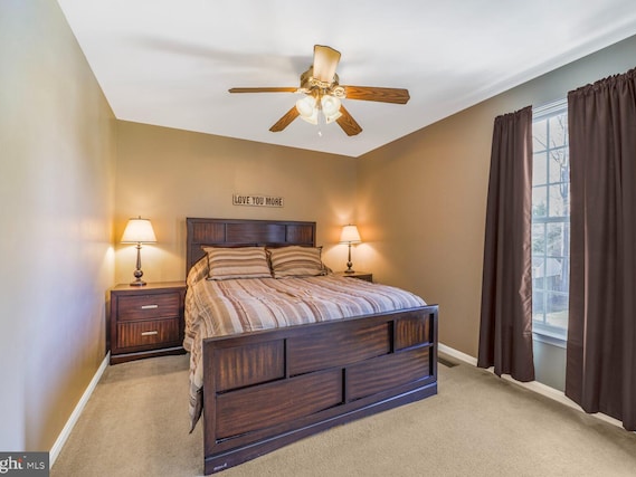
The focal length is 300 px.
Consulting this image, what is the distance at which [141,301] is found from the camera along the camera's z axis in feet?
10.4

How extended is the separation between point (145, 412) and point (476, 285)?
9.76 ft

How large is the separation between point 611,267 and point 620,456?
1.09 meters

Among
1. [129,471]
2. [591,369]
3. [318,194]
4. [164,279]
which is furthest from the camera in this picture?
[318,194]

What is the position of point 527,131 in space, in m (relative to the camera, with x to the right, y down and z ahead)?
(1.73, -0.88, 2.41)

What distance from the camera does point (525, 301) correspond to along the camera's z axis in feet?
7.88

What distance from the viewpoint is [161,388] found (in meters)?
2.54

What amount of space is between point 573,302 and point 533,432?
933 millimetres

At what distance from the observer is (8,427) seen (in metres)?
1.28

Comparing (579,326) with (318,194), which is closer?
(579,326)

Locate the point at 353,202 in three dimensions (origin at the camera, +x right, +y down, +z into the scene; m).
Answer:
(0.60, -0.58, 4.90)

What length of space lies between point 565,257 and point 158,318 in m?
3.80

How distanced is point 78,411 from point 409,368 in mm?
2363

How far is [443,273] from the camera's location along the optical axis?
10.8ft

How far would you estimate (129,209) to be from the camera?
358cm

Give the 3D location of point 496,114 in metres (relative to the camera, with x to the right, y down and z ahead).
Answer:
(1.66, -1.15, 2.71)

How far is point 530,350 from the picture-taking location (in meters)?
2.36

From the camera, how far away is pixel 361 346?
210 centimetres

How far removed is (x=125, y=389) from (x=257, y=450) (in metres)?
1.47

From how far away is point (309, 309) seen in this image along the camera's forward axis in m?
2.01

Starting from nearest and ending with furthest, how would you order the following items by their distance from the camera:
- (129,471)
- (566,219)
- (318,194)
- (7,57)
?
(7,57) < (129,471) < (566,219) < (318,194)

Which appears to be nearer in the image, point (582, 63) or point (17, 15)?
point (17, 15)

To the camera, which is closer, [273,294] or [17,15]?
[17,15]
